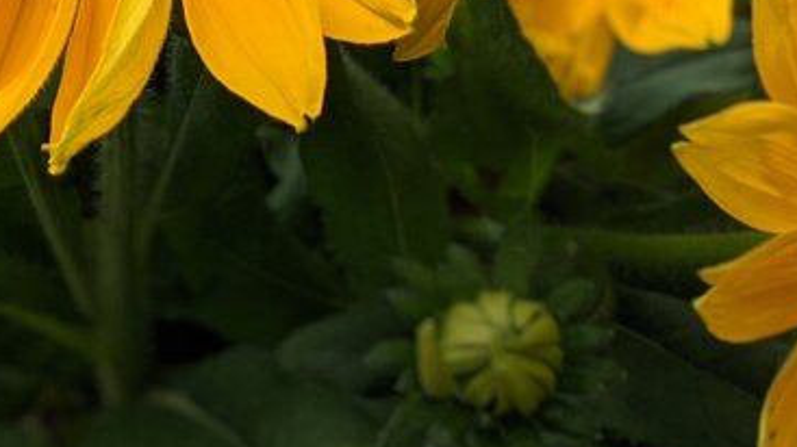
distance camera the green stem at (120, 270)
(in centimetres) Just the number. 37.4
